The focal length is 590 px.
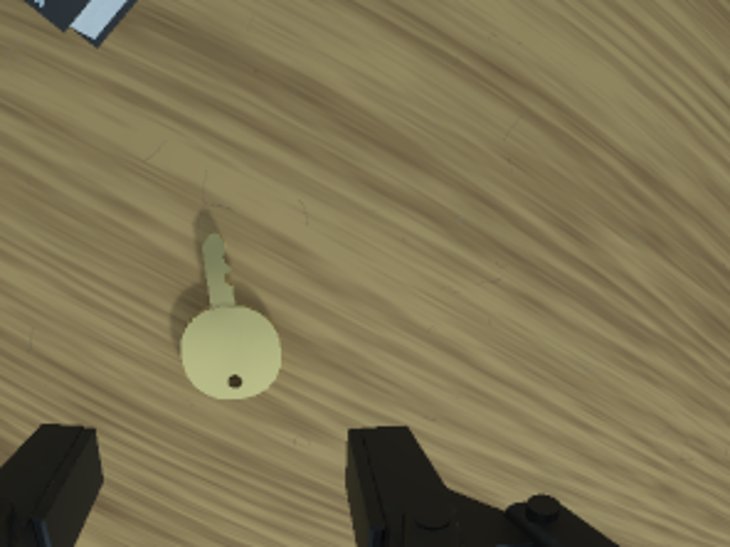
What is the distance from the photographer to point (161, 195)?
0.14 metres

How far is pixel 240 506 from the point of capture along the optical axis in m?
0.17

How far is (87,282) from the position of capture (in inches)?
5.63

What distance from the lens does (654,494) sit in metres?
0.19

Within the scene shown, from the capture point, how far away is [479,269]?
6.28 inches

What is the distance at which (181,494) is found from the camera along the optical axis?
0.16 meters

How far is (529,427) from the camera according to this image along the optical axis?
0.17 metres

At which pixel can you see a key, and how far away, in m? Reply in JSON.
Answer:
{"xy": [228, 336], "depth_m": 0.149}

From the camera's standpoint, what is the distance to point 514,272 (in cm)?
16.1
